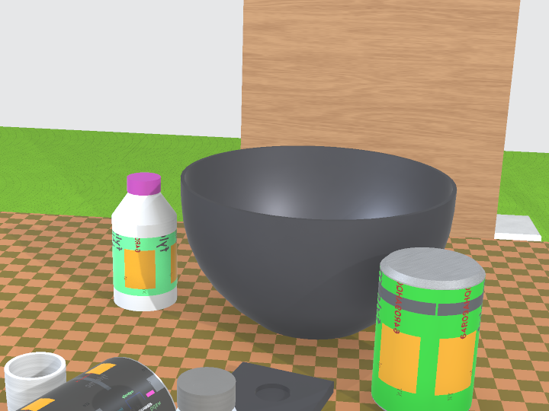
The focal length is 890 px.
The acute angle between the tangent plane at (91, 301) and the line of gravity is 90°.
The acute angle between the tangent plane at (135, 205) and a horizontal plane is 55°.
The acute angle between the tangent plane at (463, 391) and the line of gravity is 0°.
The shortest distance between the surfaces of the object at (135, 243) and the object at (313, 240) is 1.3 centimetres.
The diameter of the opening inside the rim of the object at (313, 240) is 23.0 centimetres.
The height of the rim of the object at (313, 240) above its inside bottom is 12.6 centimetres.
